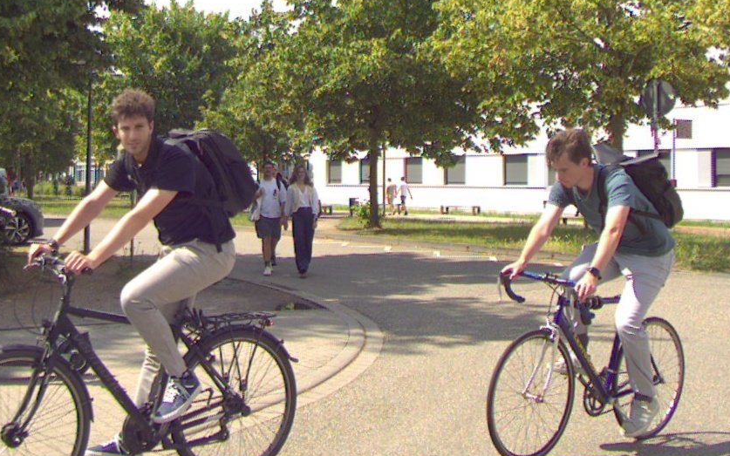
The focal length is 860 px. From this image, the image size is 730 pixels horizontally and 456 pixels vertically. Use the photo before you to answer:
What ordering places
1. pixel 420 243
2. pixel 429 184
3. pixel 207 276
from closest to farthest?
pixel 207 276 < pixel 420 243 < pixel 429 184

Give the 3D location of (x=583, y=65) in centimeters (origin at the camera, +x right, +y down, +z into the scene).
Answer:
(365, -271, 1560)

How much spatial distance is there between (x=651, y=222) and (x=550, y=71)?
14.4 m

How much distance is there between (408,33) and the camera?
70.5 feet

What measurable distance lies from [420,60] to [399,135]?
35.5ft

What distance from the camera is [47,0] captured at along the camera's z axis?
9974 mm

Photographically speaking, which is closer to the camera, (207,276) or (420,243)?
(207,276)

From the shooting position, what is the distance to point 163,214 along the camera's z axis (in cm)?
360

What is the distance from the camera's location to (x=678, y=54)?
576 inches

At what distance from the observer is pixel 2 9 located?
32.6ft

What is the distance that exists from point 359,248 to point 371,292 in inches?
239

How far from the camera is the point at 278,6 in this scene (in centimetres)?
2404

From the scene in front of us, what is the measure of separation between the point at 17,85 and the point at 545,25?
1000cm

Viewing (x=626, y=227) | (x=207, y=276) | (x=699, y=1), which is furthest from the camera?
(x=699, y=1)

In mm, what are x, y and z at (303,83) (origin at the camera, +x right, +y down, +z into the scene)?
(-1663, -3704, 22868)

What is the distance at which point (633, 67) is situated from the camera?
1849cm

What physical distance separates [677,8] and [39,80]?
10.5 meters

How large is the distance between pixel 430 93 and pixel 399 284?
11.4 meters

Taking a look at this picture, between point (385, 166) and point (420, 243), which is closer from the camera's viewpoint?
point (420, 243)

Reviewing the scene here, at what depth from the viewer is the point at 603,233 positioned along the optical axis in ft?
17.5

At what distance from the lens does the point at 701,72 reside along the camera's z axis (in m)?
17.5

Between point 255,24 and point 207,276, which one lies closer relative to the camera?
point 207,276

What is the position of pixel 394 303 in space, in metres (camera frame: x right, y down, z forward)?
(0.30, 0.83, 10.23)
